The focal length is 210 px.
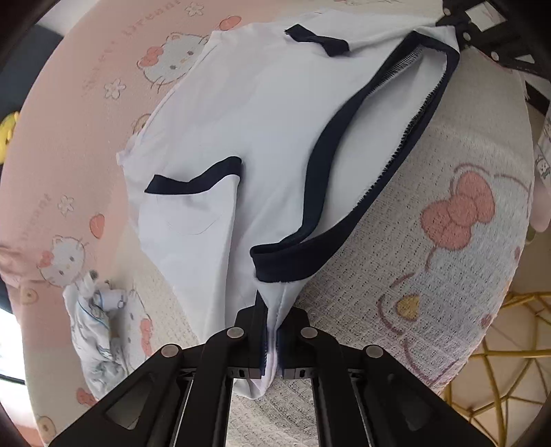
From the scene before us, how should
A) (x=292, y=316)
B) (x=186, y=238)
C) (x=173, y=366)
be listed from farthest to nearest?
(x=186, y=238)
(x=292, y=316)
(x=173, y=366)

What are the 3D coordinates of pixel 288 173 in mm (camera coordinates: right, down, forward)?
(10, -38, 131)

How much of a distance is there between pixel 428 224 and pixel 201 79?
376mm

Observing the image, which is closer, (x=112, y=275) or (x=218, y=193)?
(x=218, y=193)

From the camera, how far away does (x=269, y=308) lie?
0.304 ft

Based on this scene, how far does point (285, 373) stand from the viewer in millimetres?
67

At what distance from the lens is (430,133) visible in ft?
0.299

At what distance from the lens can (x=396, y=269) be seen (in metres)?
0.093

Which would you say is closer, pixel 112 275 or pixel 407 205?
pixel 407 205

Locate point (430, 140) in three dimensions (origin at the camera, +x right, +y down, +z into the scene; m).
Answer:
(0.093, -0.055, 0.091)

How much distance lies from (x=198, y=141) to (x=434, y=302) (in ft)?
0.746

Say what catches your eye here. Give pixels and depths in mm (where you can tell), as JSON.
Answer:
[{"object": "navy collar", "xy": [330, 192], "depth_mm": 114}, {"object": "crumpled white patterned garment", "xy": [100, 333]}, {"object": "white T-shirt", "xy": [261, 130], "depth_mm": 149}]

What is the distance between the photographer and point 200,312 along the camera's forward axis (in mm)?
134

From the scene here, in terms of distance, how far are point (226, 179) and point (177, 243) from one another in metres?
0.067

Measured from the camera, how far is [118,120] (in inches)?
13.26

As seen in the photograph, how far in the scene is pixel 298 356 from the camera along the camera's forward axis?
0.071m

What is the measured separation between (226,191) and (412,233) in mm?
118

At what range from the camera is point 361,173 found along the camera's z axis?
10.4 cm
